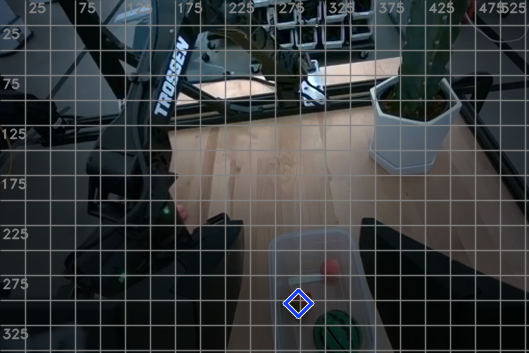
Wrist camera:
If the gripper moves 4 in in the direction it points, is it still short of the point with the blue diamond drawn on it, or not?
Yes
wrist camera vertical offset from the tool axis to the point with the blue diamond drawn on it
Down 10 in
